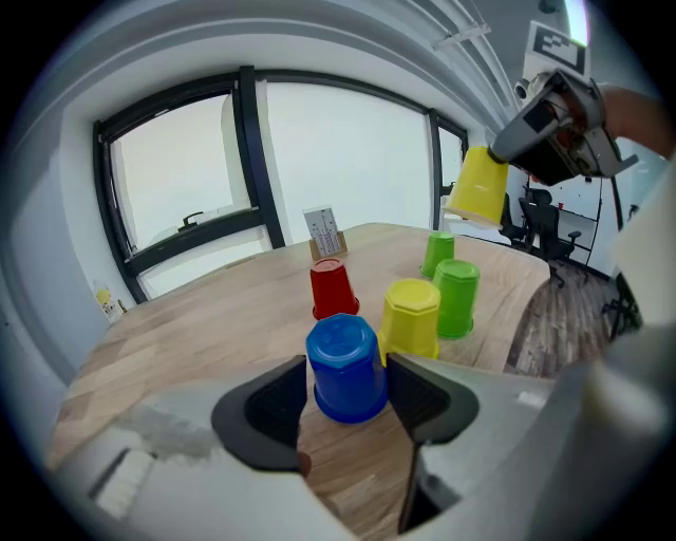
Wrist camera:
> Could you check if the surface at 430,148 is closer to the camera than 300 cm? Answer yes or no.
yes
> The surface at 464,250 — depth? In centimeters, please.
36.4
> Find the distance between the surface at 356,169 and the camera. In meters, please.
1.017
